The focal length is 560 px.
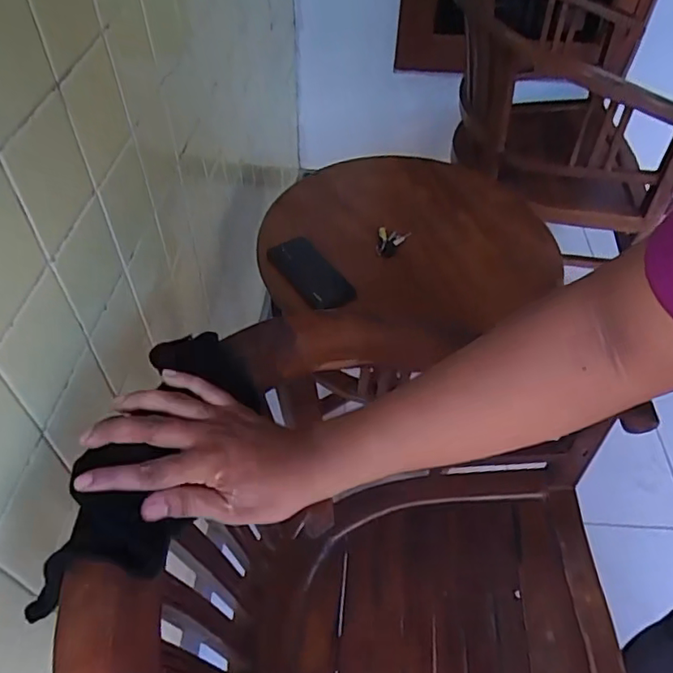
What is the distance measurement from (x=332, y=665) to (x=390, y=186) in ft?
2.469

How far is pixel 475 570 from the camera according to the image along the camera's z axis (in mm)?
807

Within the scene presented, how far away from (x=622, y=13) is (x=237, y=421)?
4.916ft

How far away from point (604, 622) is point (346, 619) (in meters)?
0.334

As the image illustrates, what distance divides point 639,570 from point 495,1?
53.84 inches

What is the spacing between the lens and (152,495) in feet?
1.371

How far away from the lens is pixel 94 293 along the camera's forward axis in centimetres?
55.8

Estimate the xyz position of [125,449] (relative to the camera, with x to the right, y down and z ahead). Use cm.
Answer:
(-16.3, 8.7, 43.4)

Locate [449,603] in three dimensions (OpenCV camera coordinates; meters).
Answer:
(0.157, 0.371, 0.780)

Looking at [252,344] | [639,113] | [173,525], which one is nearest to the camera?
[173,525]

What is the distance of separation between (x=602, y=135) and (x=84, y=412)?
1.109 metres

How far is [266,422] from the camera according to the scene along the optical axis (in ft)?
1.606

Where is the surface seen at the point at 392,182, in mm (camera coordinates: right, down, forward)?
(101, -277, 1008)

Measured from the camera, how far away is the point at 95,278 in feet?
1.831

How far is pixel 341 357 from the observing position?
0.597m

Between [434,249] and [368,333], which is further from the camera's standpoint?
[434,249]

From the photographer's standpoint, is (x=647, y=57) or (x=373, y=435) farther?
(x=647, y=57)

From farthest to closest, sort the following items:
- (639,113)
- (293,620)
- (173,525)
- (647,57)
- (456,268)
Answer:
(647,57)
(639,113)
(456,268)
(293,620)
(173,525)

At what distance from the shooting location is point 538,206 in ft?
4.099

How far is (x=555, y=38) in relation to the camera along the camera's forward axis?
1473 millimetres

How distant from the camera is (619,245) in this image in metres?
1.357

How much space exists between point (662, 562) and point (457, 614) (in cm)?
71.7
